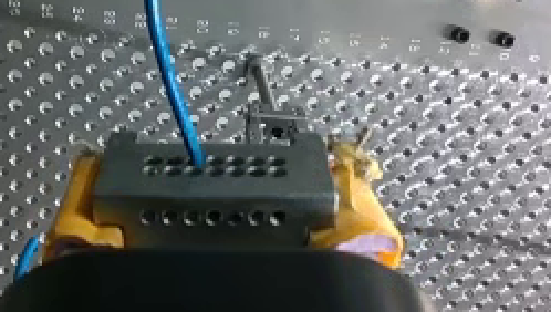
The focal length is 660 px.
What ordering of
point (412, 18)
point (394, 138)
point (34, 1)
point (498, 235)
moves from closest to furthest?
point (34, 1)
point (412, 18)
point (394, 138)
point (498, 235)

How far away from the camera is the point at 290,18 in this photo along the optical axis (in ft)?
1.436

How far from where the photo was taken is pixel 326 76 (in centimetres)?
45.5

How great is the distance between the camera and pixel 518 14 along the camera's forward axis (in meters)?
0.452

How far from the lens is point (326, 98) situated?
1.509ft

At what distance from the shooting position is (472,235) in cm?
51.2

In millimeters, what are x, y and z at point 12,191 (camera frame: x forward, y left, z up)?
(460, 187, -25)

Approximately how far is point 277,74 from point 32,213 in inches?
7.96

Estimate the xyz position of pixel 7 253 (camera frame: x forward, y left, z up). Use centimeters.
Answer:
(47.7, 19.7, -7.2)

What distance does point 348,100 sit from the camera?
463mm

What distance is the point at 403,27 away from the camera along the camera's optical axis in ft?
1.469

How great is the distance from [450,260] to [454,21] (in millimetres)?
180

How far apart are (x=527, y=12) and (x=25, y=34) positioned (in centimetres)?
32.8

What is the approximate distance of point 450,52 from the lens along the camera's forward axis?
0.457 metres

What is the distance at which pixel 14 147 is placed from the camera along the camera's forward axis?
0.449 meters

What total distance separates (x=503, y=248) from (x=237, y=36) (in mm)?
257

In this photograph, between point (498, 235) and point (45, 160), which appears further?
point (498, 235)

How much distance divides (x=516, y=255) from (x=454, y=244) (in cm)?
4.8

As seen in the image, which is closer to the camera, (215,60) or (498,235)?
(215,60)

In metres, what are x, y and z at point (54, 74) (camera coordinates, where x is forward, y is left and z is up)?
(0.434, 0.147, 0.055)

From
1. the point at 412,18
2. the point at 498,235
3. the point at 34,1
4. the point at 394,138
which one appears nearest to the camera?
the point at 34,1
